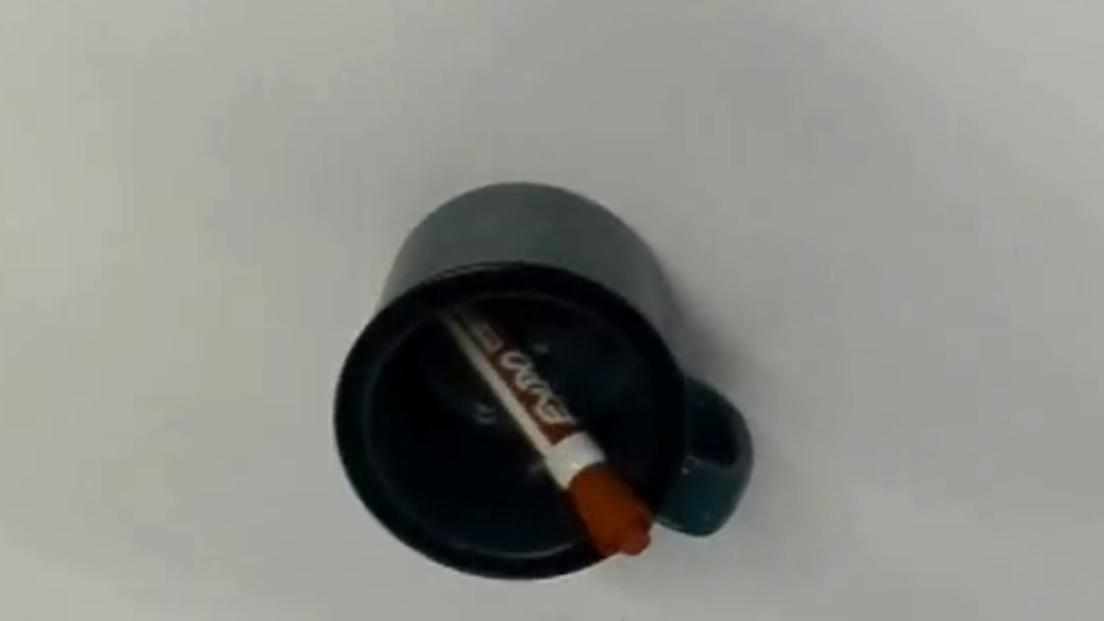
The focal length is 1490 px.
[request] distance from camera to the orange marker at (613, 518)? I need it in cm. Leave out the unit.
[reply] 43.1
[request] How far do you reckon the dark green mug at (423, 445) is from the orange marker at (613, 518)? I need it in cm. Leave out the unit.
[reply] 7.4
